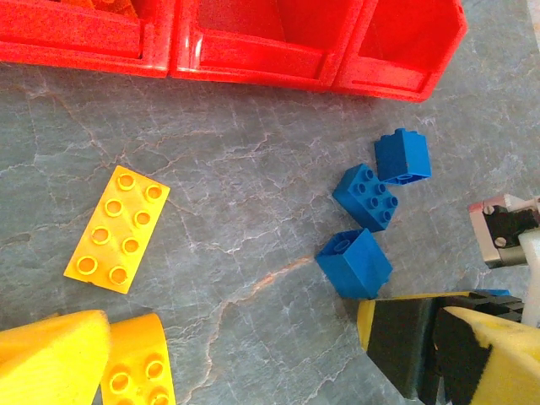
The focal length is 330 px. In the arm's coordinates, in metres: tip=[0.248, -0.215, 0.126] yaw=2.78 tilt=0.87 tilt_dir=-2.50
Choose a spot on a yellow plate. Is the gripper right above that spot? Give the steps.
Yellow plate: pixel (118, 228)
Going straight down, the gripper lands at: (164, 307)
Offset right in the picture ≈ -0.030 m
Offset up in the picture ≈ 0.042 m
Picture right, in the arm's axes = (cos(yaw), sin(yaw)) = (cos(2.78), sin(2.78)) = (-0.935, 0.354)
Picture up, in the arm's axes = (-sin(yaw), cos(yaw)) = (-0.354, -0.935)
Move = offset right × picture right + offset up × picture up = -0.030 × (-0.935, 0.354) + 0.042 × (-0.354, -0.935) = (0.013, -0.050) m
Target = tip + move = (0.248, -0.215) + (0.013, -0.050) = (0.261, -0.265) m
Distance to move = √(0.013² + (-0.050)²) = 0.052 m
Lined up (within 0.02 m)? 0.052 ≥ 0.02, so no
